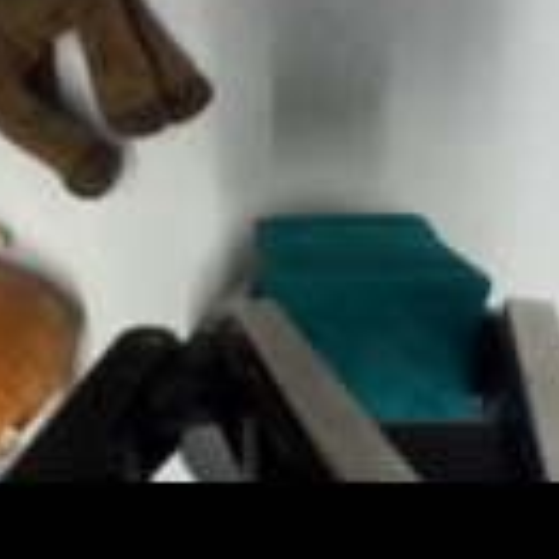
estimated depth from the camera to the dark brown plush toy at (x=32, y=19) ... 21.4cm
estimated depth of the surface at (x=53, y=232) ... 30.2cm
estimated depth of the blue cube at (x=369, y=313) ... 12.4cm
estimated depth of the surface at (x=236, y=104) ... 27.5cm
